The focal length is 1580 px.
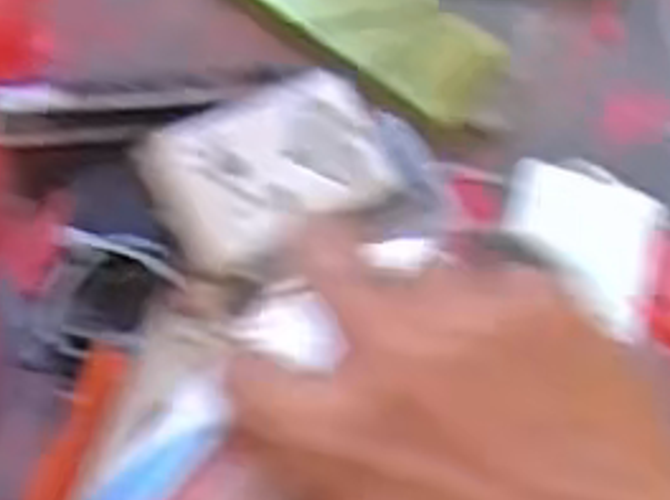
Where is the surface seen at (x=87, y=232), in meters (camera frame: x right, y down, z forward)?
(-0.137, -0.010, 0.872)

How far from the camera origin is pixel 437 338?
0.334 m

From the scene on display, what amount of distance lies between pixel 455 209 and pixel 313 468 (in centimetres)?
57.0

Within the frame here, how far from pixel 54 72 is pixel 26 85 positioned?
3.1 centimetres

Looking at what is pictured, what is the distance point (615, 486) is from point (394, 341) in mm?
55

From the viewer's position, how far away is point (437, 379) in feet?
1.073

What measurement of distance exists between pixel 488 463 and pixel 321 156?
1.745ft

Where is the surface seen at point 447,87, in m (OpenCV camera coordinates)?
(0.067, -0.097, 0.946)

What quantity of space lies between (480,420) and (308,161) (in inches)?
20.56

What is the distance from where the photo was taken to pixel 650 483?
1.037 feet

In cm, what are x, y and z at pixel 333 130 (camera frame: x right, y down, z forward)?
(-0.1, -6.5, 85.6)

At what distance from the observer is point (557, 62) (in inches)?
40.09

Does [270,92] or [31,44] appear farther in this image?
[31,44]

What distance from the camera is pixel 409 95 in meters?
0.942

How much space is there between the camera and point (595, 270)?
882 millimetres

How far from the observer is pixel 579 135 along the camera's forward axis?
1.002 meters

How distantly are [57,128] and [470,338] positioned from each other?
23.00 inches

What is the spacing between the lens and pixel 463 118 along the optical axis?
0.949m

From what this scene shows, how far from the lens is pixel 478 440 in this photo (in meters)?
0.321
